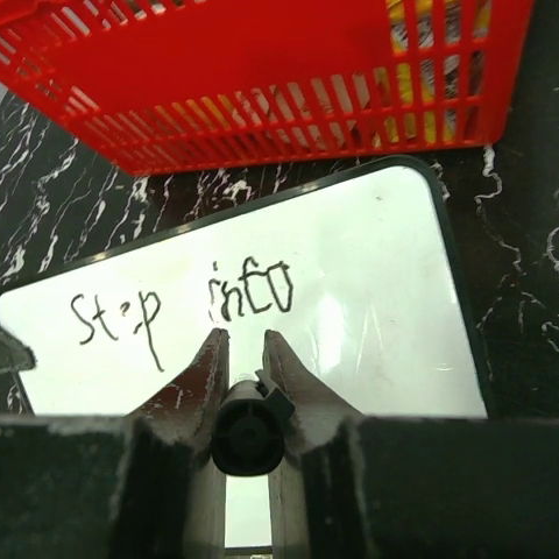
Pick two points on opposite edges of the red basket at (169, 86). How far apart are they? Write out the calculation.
Physical span ≈ 39.4 cm
Edge pixels: (7, 87), (511, 87)
Apparent span = 511 - 7 = 504 px
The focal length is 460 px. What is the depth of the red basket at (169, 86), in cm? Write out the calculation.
Distance = focal length × physical span / apparent span = 460 × 39.4 / 504 = 36.0 cm
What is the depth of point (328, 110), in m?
0.36
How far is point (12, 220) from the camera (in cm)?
60.3
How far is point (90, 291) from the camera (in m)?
0.29
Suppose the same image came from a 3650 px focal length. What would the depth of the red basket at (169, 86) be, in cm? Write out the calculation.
Distance = focal length × physical span / apparent span = 3650 × 39.4 / 504 = 285.3 cm
